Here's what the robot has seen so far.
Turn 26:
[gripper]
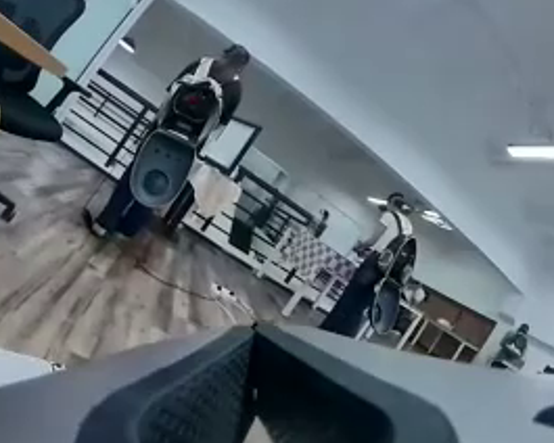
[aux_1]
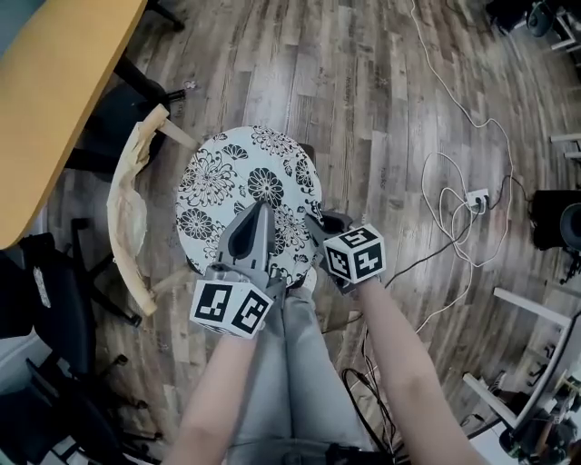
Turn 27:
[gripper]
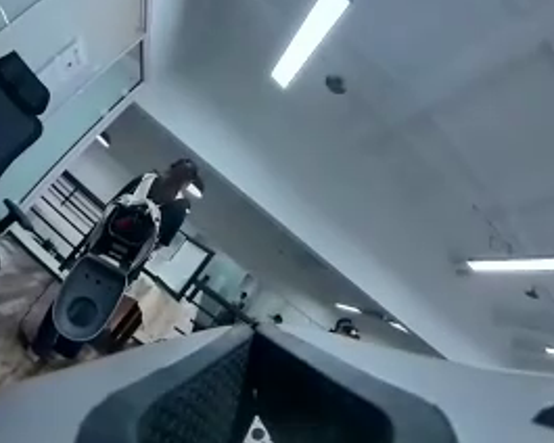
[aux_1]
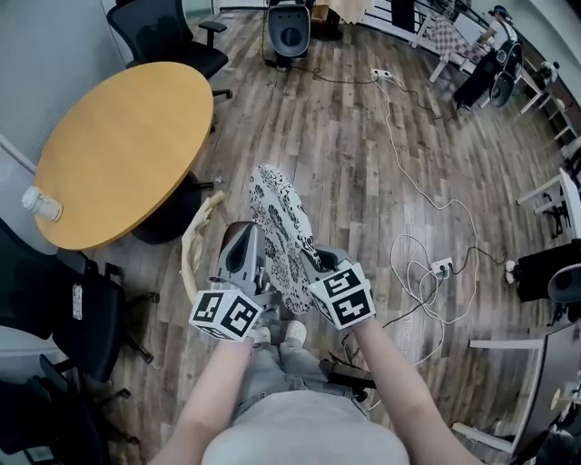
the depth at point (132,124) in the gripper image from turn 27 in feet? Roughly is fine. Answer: 18 feet.
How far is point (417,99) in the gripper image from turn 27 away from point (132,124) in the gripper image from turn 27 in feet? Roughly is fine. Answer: 17 feet.
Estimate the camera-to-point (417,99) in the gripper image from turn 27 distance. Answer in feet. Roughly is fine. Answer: 10 feet.
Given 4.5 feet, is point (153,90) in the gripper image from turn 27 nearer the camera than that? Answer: No.
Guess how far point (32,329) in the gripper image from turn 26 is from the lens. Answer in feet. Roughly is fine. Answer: 3 feet.
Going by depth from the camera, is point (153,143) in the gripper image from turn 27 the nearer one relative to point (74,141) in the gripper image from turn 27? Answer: No.
